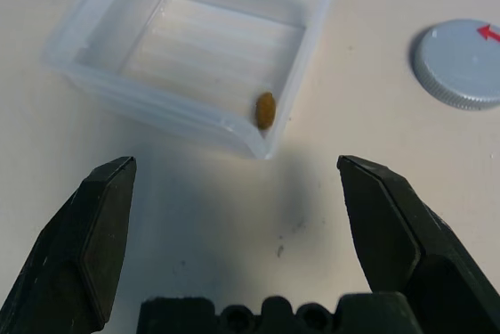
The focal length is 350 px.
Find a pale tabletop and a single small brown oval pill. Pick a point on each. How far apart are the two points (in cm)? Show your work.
Pale tabletop: pixel (224, 218), depth ≈ 13.3 cm
Single small brown oval pill: pixel (266, 111), depth ≈ 14.4 cm
Difference in the image plane ≈ 4.5 cm
Depth difference = 14.4 − 13.3 = 1.1 cm
Total distance = √(difference in the image plane² + depth difference²) = √(4.5² + 1.1²) = 4.6 cm
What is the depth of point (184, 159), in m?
0.15
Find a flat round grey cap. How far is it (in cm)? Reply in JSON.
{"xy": [463, 66], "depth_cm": 14.2}
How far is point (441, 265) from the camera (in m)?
0.07
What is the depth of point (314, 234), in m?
0.13
